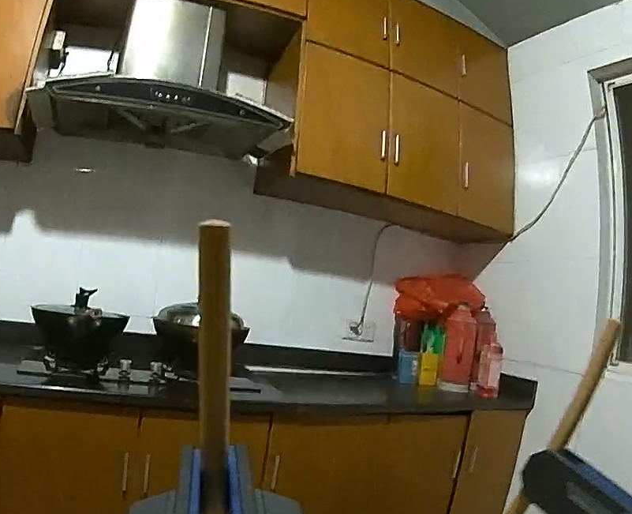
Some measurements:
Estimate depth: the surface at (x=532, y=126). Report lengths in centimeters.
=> The camera is 213.0 cm from the surface at (x=532, y=126).
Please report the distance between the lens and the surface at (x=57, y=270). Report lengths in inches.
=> Around 63.9 in.
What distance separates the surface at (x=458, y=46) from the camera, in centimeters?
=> Around 211.6 cm.
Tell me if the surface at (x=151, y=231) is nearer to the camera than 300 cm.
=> Yes.
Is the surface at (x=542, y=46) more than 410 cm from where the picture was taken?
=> No.
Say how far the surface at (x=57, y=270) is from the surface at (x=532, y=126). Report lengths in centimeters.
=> They're about 218.6 cm apart.
